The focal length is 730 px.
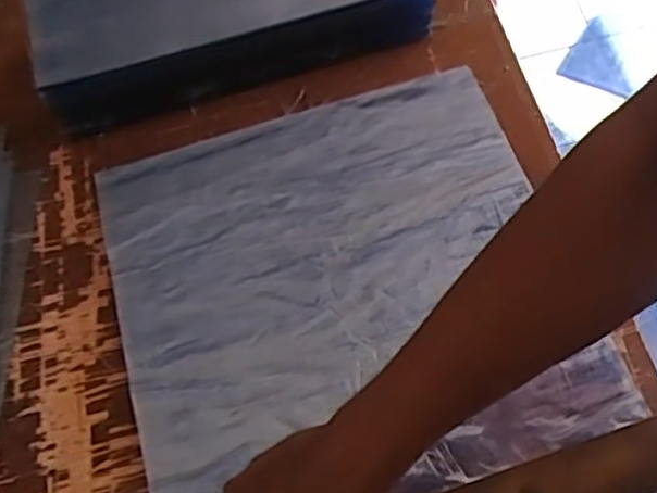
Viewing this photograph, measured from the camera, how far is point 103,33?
708mm

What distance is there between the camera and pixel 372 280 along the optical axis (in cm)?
61.0

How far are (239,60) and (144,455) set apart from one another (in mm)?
373

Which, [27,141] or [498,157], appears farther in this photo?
[27,141]

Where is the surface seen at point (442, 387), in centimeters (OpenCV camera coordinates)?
(6.3, 7.8, 39.4)

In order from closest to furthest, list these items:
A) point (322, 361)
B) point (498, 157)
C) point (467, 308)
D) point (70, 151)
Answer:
point (467, 308) < point (322, 361) < point (498, 157) < point (70, 151)

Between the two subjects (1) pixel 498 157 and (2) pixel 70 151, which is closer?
(1) pixel 498 157

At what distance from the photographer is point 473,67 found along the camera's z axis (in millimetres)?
730

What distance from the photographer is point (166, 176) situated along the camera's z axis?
69.1 cm

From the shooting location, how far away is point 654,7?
2256 mm

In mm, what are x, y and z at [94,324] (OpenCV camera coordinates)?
(-194, 66, 641)

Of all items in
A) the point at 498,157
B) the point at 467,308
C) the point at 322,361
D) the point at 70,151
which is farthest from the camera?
the point at 70,151

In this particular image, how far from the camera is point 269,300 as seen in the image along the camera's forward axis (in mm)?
614

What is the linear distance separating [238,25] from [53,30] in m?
0.171

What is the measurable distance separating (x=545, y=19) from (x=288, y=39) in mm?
1545

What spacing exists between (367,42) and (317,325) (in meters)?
0.312

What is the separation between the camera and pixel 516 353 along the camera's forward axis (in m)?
0.390

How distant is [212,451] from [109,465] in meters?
0.082

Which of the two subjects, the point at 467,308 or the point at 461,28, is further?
the point at 461,28

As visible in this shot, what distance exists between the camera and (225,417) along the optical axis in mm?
567

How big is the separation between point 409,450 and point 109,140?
1.571 ft

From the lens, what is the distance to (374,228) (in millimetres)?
636

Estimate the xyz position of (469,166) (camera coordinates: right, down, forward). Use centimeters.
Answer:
(13.0, -7.3, 66.0)
